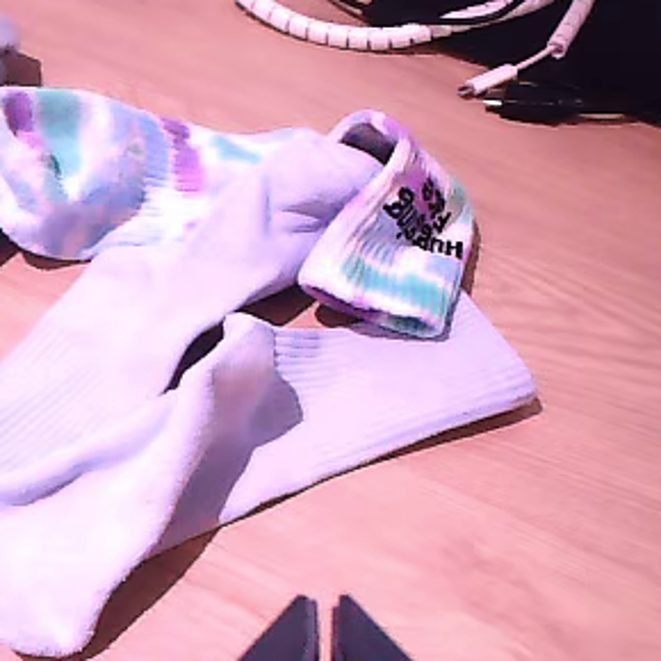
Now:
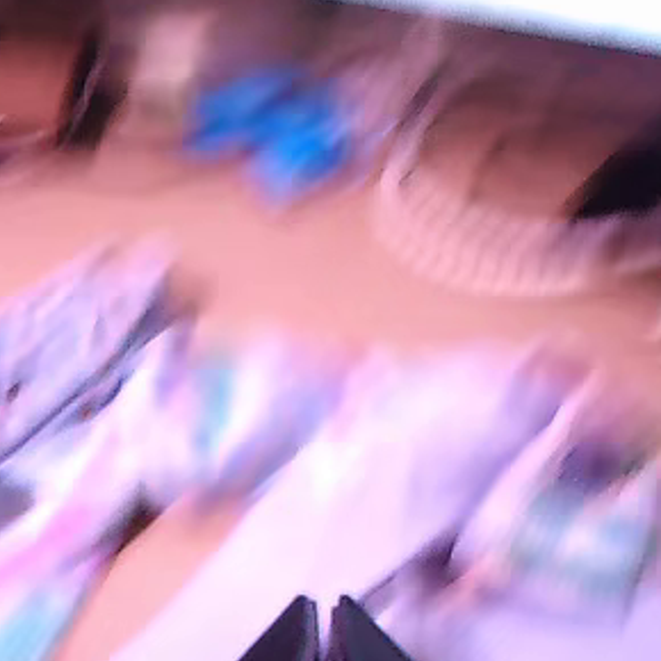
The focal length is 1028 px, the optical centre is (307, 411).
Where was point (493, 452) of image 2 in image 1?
[335, 185]
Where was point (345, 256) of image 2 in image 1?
[177, 9]
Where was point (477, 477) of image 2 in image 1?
[320, 209]
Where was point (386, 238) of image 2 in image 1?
out of view
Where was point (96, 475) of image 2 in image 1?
out of view
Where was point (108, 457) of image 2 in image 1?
out of view
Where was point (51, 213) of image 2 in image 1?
out of view
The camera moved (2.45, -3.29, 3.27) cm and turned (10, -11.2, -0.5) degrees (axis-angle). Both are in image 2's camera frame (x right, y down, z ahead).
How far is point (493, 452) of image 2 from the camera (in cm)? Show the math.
Match in image 1: (335, 185)
Lens distortion: small
With the camera's turn undone = (335, 185) rotated by (-10, 11.2, 0.5) degrees = (539, 366)
Parallax in y = 366 − 452 = -86 px
Pixels from centre = 366 − 411 = -45 px
Depth = (focal length × move down − pixels from centre × move ahead) / parallax = (1028 × (-3.29) − (-45) × 3.27) / (-86) = (-3382.12 − (-147.15)) / (-86) = -3234.97 / (-86) = 37.6 cm
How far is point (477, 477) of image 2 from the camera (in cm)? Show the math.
Match in image 1: (320, 209)
Lens distortion: small
With the camera's turn undone = (320, 209) rotated by (-10, 11.2, 0.5) degrees = (523, 390)
Parallax in y = 390 − 477 = -87 px
Pixels from centre = 390 − 411 = -21 px
Depth = (focal length × move down − pixels from centre × move ahead) / parallax = (1028 × (-3.29) − (-21) × 3.27) / (-87) = (-3382.12 − (-68.67)) / (-87) = -3313.45 / (-87) = 38.1 cm
